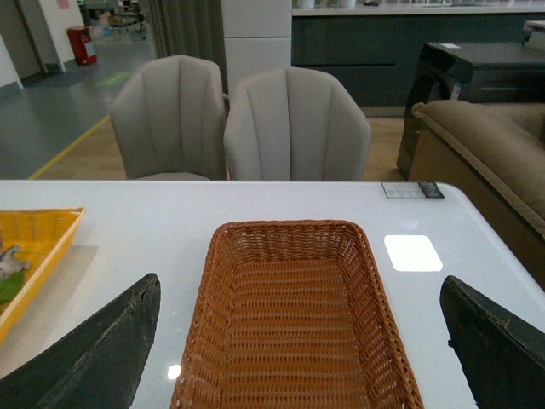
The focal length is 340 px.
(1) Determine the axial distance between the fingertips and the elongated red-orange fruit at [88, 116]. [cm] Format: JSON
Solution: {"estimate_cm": null}
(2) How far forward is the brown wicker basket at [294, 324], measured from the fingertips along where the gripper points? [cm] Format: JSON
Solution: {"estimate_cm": 25.0}
